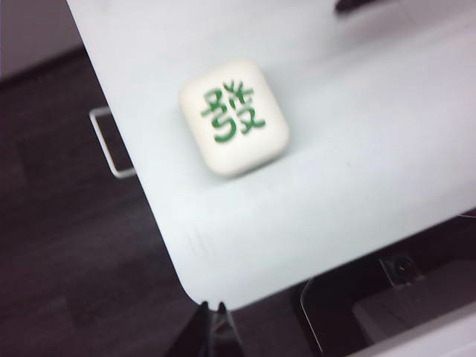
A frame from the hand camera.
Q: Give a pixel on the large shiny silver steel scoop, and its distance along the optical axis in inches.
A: no large shiny silver steel scoop in view
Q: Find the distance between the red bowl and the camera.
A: can't see any red bowl
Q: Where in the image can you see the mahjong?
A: (234, 114)
